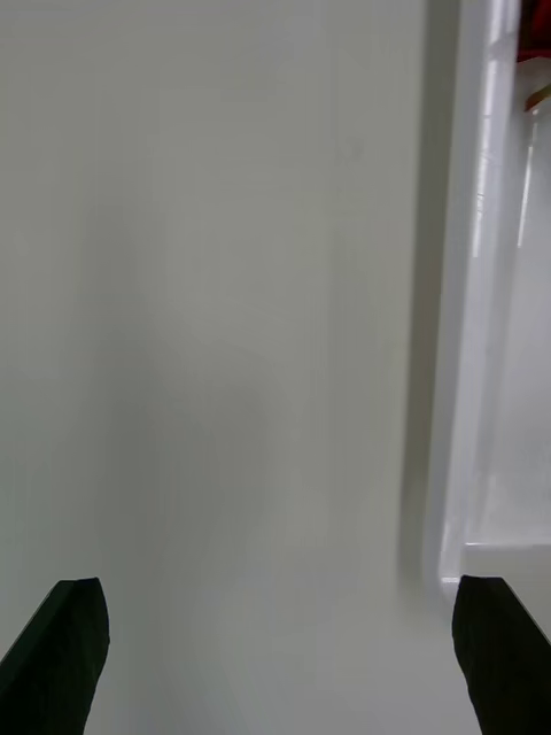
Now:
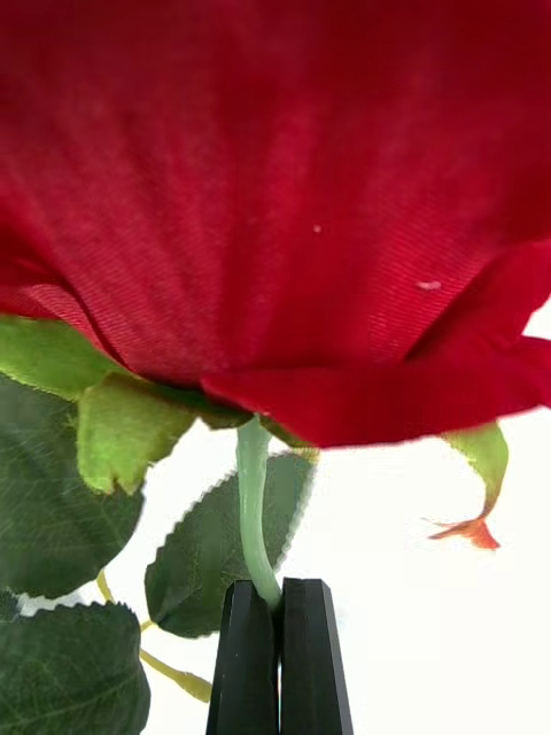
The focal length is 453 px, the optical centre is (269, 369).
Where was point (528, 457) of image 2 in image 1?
out of view
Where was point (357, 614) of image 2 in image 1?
out of view
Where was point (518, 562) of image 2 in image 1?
out of view
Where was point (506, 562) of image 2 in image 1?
out of view
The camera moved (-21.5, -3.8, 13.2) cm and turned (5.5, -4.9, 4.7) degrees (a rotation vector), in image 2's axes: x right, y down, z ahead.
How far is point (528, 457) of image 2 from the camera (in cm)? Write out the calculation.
Match in image 1: out of view, so can't triangulate
Estimated depth ~ 13.0 cm
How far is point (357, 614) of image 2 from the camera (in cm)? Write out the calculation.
Match in image 1: out of view, so can't triangulate
Estimated depth ~ 14.9 cm
